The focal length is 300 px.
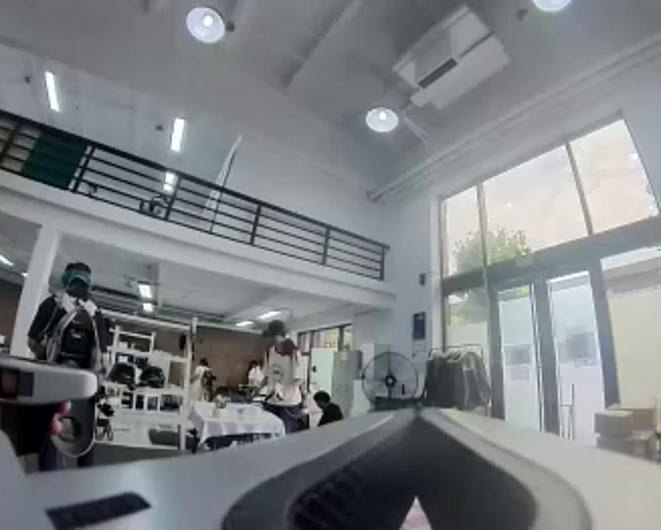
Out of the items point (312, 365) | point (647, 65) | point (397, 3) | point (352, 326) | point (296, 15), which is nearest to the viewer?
point (647, 65)

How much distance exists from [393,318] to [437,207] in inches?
89.89

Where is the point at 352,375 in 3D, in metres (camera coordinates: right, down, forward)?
(0.357, 2.049, 5.498)

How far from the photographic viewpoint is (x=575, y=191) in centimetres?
313.5

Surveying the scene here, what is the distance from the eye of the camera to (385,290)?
18.071ft

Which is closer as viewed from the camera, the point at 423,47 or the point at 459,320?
the point at 423,47

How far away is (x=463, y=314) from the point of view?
4458 mm

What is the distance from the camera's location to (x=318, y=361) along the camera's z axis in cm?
813.4

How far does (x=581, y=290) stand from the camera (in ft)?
9.38

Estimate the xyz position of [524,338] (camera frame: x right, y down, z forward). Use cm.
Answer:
(253.2, 102.0, 341.0)

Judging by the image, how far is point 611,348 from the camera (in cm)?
238.0

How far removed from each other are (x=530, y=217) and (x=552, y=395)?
2523 mm

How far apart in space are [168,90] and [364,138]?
3862 millimetres

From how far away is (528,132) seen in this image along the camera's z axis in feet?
11.97

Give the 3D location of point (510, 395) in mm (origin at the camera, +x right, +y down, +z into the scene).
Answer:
(2341, 1817, 3411)

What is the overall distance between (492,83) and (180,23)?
5.46m

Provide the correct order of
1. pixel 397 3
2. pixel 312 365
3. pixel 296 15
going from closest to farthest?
pixel 397 3, pixel 296 15, pixel 312 365

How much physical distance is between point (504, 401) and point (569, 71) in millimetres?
4860

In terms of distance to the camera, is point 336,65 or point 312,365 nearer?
point 336,65

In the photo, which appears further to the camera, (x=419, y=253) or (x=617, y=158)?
(x=419, y=253)

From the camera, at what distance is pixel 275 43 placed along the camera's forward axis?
4711 mm

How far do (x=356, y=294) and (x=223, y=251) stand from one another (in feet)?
7.50

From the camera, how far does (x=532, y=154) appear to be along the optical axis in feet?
12.57
